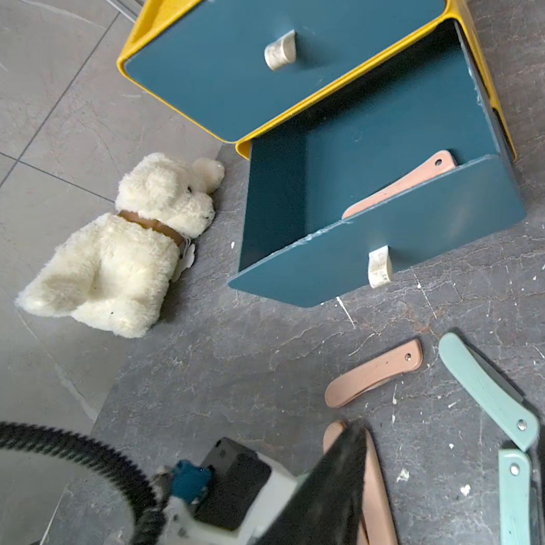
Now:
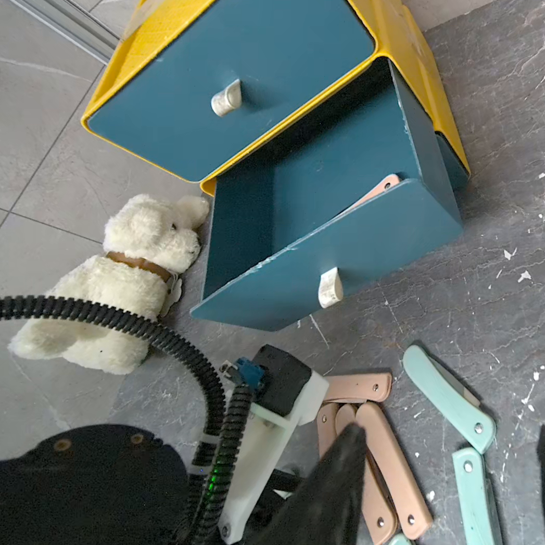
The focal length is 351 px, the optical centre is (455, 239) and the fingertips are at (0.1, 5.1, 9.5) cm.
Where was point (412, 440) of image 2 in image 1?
[446, 431]
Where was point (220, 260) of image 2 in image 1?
[255, 228]
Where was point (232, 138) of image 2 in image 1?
[279, 96]
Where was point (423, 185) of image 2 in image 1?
[502, 163]
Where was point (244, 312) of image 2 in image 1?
[282, 286]
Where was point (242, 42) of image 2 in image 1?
out of view
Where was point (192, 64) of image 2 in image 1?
[244, 9]
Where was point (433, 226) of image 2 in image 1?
[498, 210]
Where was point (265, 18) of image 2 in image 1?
out of view
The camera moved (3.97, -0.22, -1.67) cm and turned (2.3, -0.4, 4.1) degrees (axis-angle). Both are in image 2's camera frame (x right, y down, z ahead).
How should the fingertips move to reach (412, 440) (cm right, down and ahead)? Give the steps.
Same point in image 1: (446, 431)
Lens distortion: small
With the camera's turn undone = (446, 431) rotated by (-2.3, 0.4, -4.1) degrees = (463, 450)
Shift in x = 463 − 412 = 51 px
Pixels from centre = 463 − 455 = 8 px
Depth = (focal length × move right − pixels from centre × move ahead) / shift = (351 × 3.97 − 8 × (-1.67)) / 51 = (1393.47 − (-13.36)) / 51 = 1406.83 / 51 = 27.6 cm
Right of the camera ≈ -3.3 cm
Down from the camera ≈ 14.8 cm
From the fingertips = (right, down, depth) − fingertips = (-3.3, 14.8, 27.6) − (0.1, 5.1, 9.5) = (-3.4, 9.7, 18.1) cm
If I closed now, would that point be between the fingertips? no
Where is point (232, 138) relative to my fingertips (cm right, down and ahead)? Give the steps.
Same point in image 1: (279, 96)
Lens distortion: small
With the camera's turn undone = (279, 96) rotated by (-2.3, 0.4, -4.1) degrees = (276, 125)
Shift in x = 276 − 232 = 44 px
Pixels from centre = 276 − 455 = -179 px
Depth = (focal length × move right − pixels from centre × move ahead) / shift = (351 × 3.97 − (-179) × (-1.67)) / 44 = (1393.47 − 298.93) / 44 = 1094.54 / 44 = 24.9 cm
Right of the camera ≈ -15.9 cm
Down from the camera ≈ -6.6 cm
From the fingertips = (right, down, depth) − fingertips = (-15.9, -6.6, 24.9) − (0.1, 5.1, 9.5) = (-16.0, -11.7, 15.4) cm
If I closed now, would that point be between the fingertips? no
